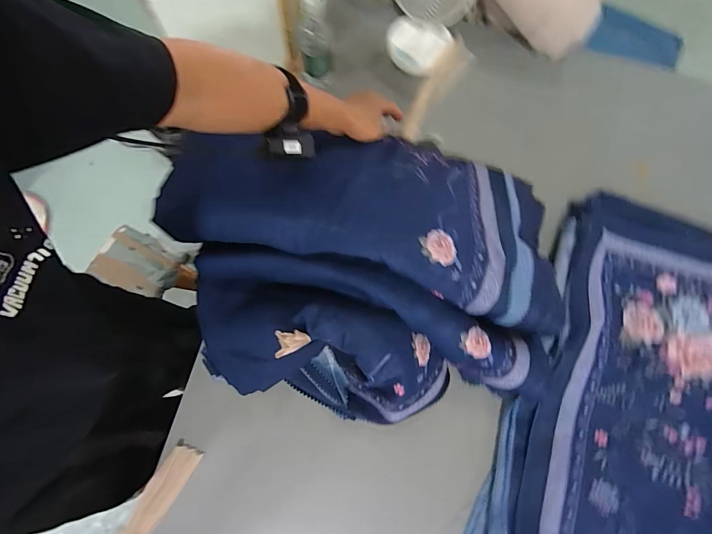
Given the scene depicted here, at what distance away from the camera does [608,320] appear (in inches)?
24.40

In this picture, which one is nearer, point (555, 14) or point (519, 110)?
point (555, 14)

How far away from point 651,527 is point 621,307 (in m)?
0.331

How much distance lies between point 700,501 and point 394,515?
0.461 meters

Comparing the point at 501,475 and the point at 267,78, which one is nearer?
the point at 267,78

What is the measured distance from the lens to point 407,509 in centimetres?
63.1

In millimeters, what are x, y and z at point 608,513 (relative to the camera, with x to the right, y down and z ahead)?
(367, 359, 541)

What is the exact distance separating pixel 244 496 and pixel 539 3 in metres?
1.012

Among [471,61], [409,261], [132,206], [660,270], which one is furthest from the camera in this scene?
[132,206]

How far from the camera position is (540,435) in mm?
588

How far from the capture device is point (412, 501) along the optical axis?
2.067 feet

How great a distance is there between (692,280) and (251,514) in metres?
0.852

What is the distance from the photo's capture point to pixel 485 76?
31.91 inches

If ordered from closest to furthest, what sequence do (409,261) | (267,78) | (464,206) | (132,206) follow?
(267,78) < (409,261) < (464,206) < (132,206)

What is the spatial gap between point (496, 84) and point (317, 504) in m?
0.905

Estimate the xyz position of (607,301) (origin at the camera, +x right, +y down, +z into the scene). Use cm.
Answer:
(42.5, 5.8, 63.1)

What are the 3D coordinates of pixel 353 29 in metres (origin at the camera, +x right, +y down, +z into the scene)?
(-0.005, -0.498, 0.789)

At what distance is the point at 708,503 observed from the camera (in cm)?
55.3

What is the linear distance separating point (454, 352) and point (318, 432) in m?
0.298

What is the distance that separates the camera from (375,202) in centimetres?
50.2

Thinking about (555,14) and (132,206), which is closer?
(555,14)

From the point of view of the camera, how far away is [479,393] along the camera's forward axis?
0.629 metres

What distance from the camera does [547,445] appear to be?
1.917 ft
